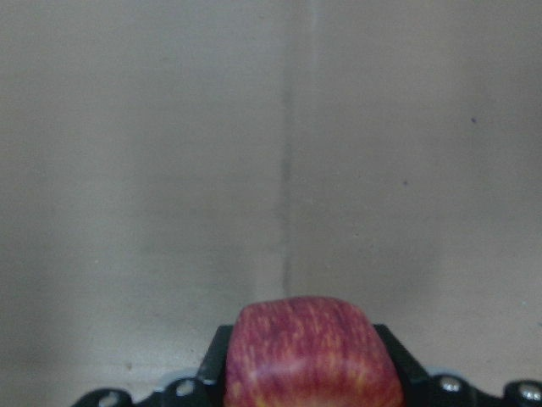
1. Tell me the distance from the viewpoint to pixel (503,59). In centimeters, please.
19.9cm
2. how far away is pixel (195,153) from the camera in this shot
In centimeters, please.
21.0cm
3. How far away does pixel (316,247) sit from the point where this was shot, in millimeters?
205mm
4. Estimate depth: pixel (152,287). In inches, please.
8.3in
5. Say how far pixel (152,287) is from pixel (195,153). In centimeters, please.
7.5cm
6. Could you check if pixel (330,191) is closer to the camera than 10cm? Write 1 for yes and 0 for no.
0
